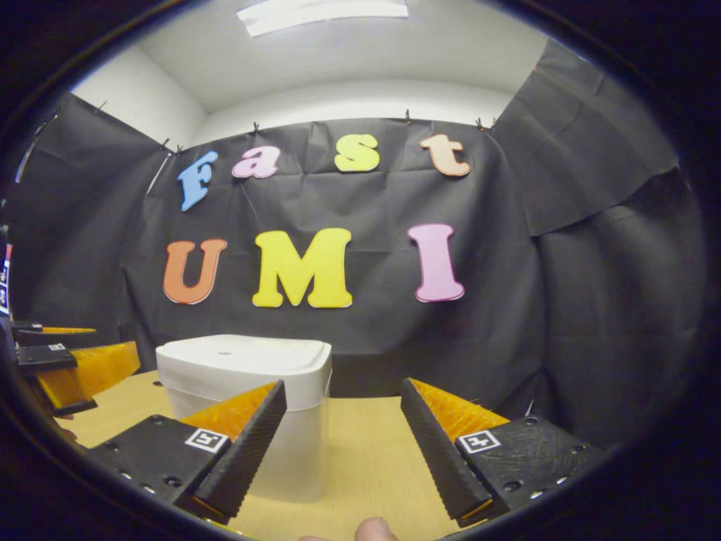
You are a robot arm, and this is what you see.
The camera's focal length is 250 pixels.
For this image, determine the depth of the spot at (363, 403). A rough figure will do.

25 inches, roughly.

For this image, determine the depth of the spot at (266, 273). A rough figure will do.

31 inches, roughly.

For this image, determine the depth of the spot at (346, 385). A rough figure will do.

27 inches, roughly.

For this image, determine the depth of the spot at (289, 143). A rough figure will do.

37 inches, roughly.

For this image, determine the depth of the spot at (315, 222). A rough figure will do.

33 inches, roughly.

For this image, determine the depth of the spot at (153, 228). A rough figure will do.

31 inches, roughly.

